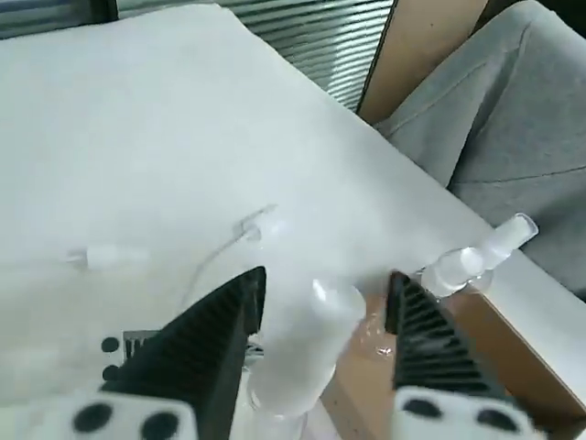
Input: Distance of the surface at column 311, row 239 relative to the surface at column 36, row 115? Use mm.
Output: 328 mm.
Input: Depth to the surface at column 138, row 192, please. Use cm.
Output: 41.3 cm.
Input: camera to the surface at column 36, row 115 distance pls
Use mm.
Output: 449 mm.
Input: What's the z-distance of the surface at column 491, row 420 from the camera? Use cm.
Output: 7.3 cm.
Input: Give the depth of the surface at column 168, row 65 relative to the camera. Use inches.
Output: 21.5 in.
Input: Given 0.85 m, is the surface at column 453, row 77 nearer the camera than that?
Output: Yes.
